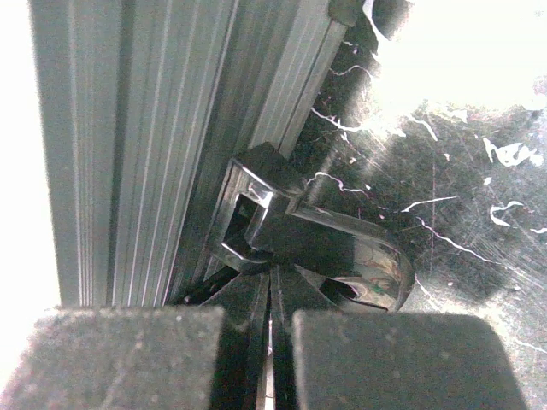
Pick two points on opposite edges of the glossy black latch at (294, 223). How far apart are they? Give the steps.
Real span ~ 5.5 cm
Endpoints: (216, 207), (395, 245)
Span in the image = sqrt((395 - 216)**2 + (245 - 207)**2) = 183 px
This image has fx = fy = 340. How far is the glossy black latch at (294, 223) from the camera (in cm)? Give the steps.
Distance = focal length * real span / span in the image = 340 * 5.5 / 183 = 10.2 cm
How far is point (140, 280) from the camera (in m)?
0.085
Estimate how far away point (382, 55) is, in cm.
9.8
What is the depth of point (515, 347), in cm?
10.7
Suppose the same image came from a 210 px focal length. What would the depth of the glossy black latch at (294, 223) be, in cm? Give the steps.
Distance = focal length * real span / span in the image = 210 * 5.5 / 183 = 6.3 cm
